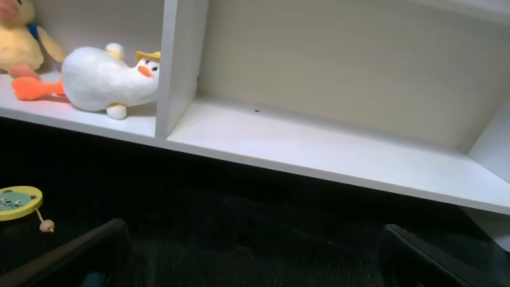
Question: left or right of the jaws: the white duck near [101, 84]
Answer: Left.

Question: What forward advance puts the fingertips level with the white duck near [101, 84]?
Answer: Around 20.7cm.

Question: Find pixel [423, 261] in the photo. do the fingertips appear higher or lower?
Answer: Higher.

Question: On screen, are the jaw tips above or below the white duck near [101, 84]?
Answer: Below.

